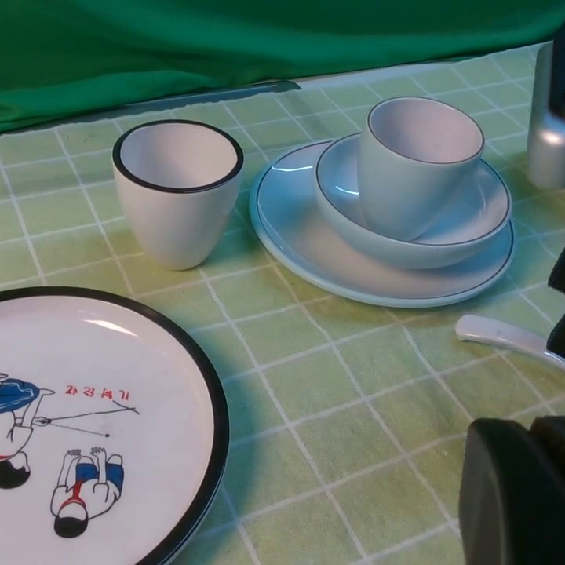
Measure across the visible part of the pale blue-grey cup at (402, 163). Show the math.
Physical size ≈ 6.3 cm
Opposite edges: (358, 146), (456, 185)
Apparent size = √((456 - 358)² + (185 - 146)²) = 105 px
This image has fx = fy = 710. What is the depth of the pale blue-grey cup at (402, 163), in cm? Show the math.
Distance from the camera = focal length · physical size / apparent size = 710 · 6.3 / 105 = 42.6 cm
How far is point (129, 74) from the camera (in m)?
0.574
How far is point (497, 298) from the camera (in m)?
0.461
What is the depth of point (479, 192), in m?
0.476
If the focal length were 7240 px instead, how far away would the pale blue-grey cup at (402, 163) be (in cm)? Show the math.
Distance from the camera = focal length · physical size / apparent size = 7240 · 6.3 / 105 = 434.4 cm
